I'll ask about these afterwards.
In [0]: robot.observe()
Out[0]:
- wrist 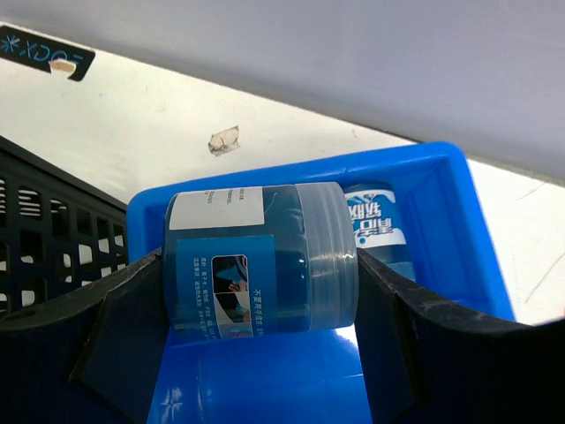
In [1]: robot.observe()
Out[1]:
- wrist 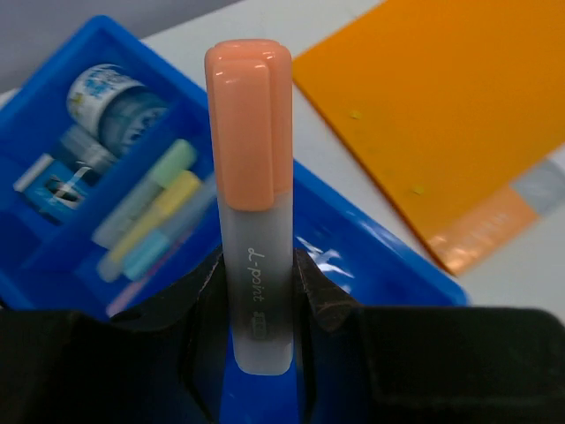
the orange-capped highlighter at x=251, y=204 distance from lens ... 103 mm
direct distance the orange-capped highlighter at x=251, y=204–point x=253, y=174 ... 9 mm
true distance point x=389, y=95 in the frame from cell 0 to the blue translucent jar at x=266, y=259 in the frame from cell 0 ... 213 mm
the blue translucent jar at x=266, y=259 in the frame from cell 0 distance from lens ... 105 mm
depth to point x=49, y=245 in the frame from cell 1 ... 262 mm
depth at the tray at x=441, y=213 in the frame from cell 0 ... 206 mm
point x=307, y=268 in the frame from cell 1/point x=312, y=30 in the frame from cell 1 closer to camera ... point x=307, y=268 in the frame from cell 1
